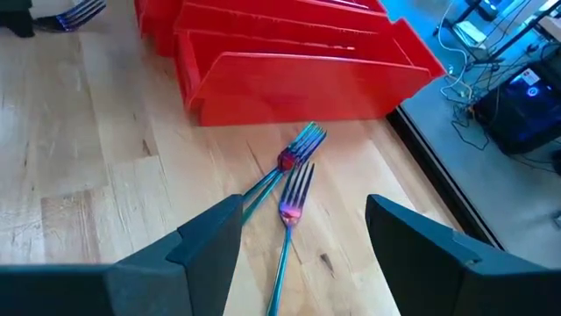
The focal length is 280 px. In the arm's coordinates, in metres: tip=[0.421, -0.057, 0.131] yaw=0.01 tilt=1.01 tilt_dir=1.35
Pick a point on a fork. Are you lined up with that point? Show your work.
Fork: at (294, 192)
Where the gripper would land, going straight down: (231, 280)
Error right in the picture ≈ 0.053 m
Error up in the picture ≈ 0.084 m
Picture right, in the arm's axes = (cos(yaw), sin(yaw)) = (cos(0.01), sin(0.01)) = (1.000, 0.010)
Picture up, in the arm's axes = (-sin(yaw), cos(yaw)) = (-0.010, 1.000)
Move = error right × picture right + error up × picture up = 0.053 × (1.000, 0.010) + 0.084 × (-0.010, 1.000) = (0.052, 0.085) m
New position = tip + move = (0.421, -0.057) + (0.052, 0.085) = (0.473, 0.028) m
Distance to move = √(0.052² + 0.085²) = 0.100 m
Lined up (within 0.02 m)? 0.100 ≥ 0.02, so no
